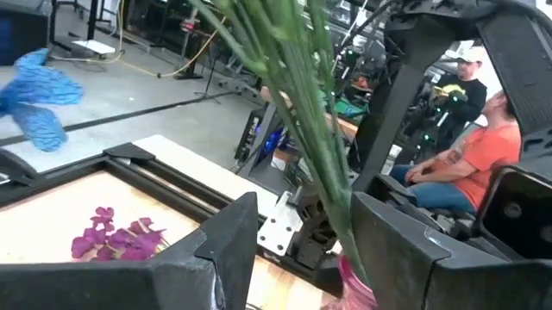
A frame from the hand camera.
I'd like the distance from the camera to the green stems near x=323, y=164.
(1) 5.8 centimeters
(2) 30.9 centimeters
(3) 17.7 centimeters
(4) 10.1 centimeters
Answer: (4)
In the tool frame, what is the left/right and up/down move toward the green stems near x=323, y=164?
Answer: right 0.6 centimeters, then up 1.9 centimeters
